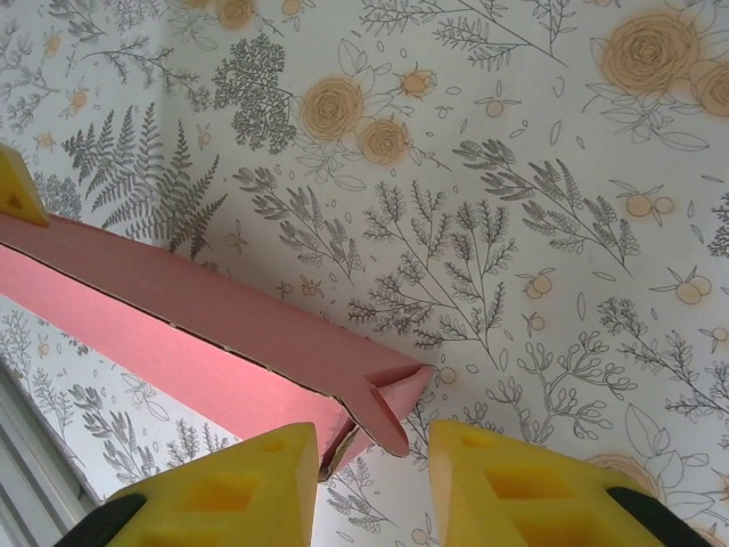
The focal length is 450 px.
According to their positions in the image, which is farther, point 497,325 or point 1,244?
point 497,325

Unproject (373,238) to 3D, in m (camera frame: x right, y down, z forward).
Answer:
(0.003, -0.020, 0.261)

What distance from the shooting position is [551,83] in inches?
9.28

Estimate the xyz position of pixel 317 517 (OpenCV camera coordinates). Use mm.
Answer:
(-30, 144, 260)

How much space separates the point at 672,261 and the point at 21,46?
493mm

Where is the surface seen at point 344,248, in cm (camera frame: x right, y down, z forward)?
(-1.4, -1.4, 26.6)

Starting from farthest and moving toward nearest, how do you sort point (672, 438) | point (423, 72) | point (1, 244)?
1. point (423, 72)
2. point (672, 438)
3. point (1, 244)

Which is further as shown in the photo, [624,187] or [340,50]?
[340,50]

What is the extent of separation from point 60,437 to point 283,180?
253 millimetres

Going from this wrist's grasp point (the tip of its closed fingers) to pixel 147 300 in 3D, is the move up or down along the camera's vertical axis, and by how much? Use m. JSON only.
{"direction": "up", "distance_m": 0.027}

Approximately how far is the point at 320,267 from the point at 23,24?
0.34 meters

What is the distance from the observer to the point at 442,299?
0.807 ft

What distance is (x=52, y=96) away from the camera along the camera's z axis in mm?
348

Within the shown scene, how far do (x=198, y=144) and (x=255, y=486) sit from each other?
0.919 ft

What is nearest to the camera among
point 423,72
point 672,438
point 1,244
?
point 1,244

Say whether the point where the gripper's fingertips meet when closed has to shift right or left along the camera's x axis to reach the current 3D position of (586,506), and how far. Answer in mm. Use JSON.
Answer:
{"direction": "right", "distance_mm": 28}

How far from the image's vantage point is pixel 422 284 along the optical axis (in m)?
0.25

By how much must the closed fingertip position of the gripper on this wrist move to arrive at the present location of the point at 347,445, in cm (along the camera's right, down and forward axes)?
(-0.7, 1.3, 3.2)

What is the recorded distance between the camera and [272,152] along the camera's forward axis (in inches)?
11.20

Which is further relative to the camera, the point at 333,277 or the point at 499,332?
the point at 333,277

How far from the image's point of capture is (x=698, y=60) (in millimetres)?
216

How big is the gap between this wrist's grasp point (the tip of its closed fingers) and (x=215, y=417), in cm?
6.6

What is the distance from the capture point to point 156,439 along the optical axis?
298 millimetres

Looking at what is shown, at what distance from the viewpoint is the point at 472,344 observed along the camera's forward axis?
240 millimetres

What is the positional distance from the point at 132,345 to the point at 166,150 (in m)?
0.21

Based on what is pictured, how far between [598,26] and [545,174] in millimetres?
82

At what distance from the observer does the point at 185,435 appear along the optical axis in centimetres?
29.1
